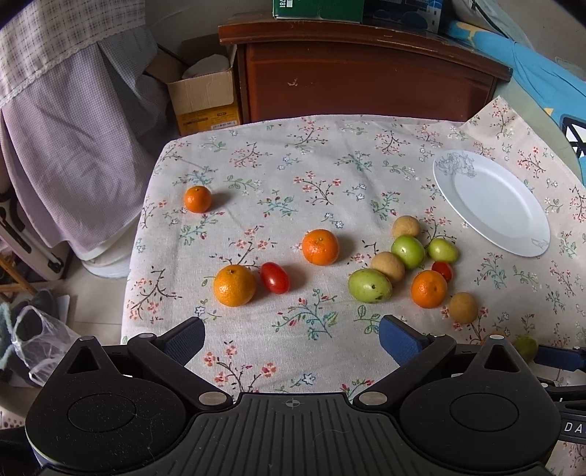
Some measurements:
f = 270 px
Pushing the cardboard box @ [205, 95] to the tomato @ [275, 277] moves it, in depth from the camera, closer
Pushing the tomato @ [275, 277] to the brown wooden cabinet @ [359, 70] moves it, in depth from the camera, farther
Which way the cardboard box @ [205, 95] moves to reach the brown wooden cabinet @ [359, 70], left or right in the image: right.
Looking at the image, the tomato @ [275, 277] is positioned relative to the brown wooden cabinet @ [359, 70] in this vertical direction: down.
Vertical direction in the photo, the cardboard box @ [205, 95] to the tomato @ [275, 277]: down.
